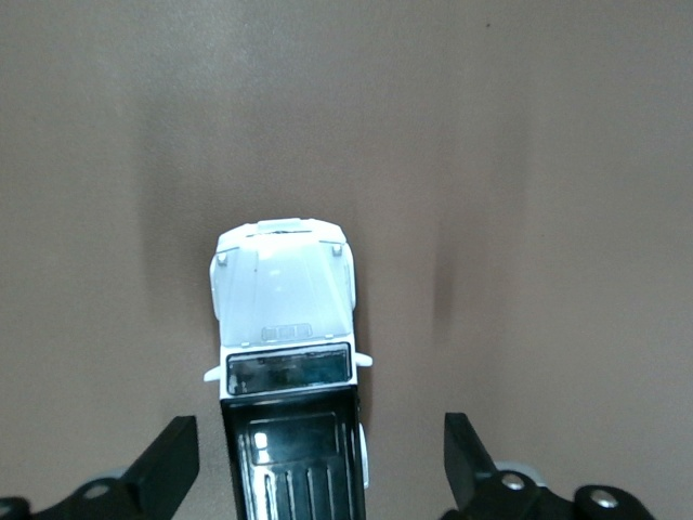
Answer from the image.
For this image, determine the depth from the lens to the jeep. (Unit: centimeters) Around 14.5 cm.
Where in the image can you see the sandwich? No sandwich in view, so I can't say.
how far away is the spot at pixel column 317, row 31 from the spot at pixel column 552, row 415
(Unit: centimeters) Around 19.8 cm.
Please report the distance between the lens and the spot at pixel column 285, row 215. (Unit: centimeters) Around 16.8 cm.
